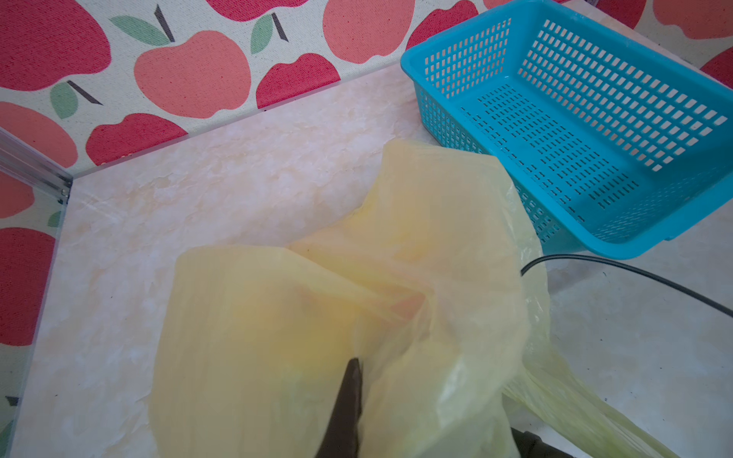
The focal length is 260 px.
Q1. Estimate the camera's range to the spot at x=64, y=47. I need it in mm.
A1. approximately 377mm

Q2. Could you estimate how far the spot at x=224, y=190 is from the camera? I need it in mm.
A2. approximately 434mm

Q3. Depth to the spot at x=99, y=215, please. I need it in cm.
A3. approximately 43.8cm

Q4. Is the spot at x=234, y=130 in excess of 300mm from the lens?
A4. yes

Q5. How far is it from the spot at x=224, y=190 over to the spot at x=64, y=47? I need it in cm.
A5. approximately 28.7cm

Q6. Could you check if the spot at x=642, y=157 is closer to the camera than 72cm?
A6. yes

